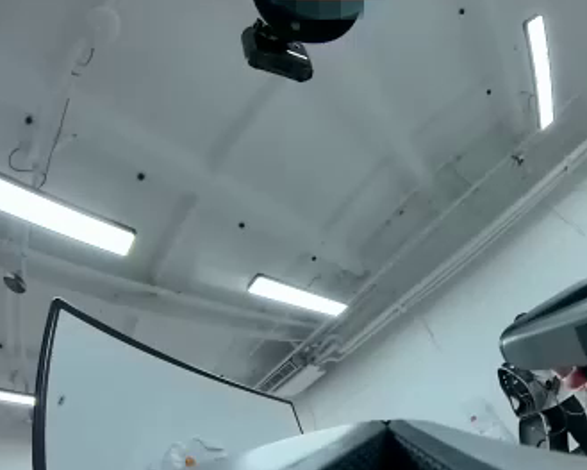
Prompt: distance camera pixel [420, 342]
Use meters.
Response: Approximately 3.249 m.

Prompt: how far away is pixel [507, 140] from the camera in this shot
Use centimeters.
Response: Estimated at 306.6 cm.

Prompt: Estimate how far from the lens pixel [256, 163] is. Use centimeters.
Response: The camera is 261.3 cm from pixel [256, 163].

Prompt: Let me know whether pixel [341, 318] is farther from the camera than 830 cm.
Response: no

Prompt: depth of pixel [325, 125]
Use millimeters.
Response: 2550 mm.

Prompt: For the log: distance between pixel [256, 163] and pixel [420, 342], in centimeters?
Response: About 306.7 cm apart.

